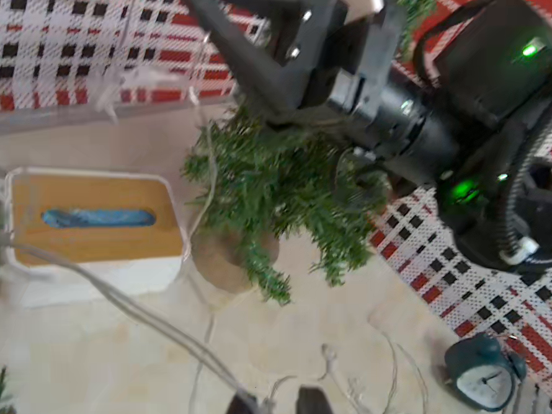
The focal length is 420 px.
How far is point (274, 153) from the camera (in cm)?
43.5
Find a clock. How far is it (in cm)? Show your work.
Pixel: (482, 375)
Edge pixels: (459, 399), (502, 344)
Apparent size = √((502 - 459)² + (399 - 344)²) = 70 px
Physical size ≈ 9.7 cm
Depth = focal length · physical size / apparent size = 420 · 9.7 / 70 = 58.2 cm
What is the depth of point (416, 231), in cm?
80.3
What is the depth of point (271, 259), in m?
0.537
